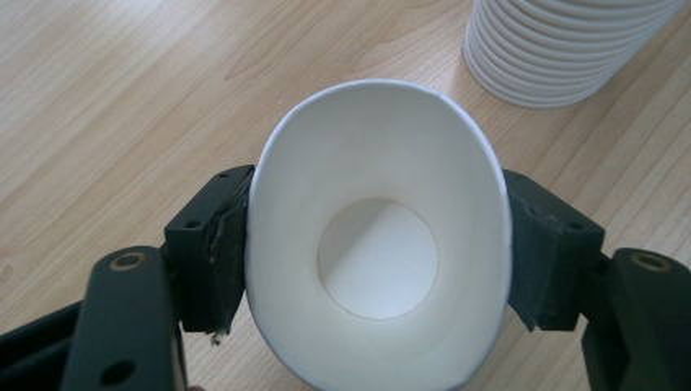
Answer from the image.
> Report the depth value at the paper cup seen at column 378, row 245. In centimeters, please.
~13.5 centimeters
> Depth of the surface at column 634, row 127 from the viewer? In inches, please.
~6.3 inches
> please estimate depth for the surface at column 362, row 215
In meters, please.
~0.140 meters
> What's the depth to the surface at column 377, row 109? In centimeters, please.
~10.2 centimeters
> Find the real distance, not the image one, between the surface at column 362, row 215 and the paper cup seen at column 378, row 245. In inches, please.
~0.5 inches
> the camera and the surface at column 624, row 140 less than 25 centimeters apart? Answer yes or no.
yes
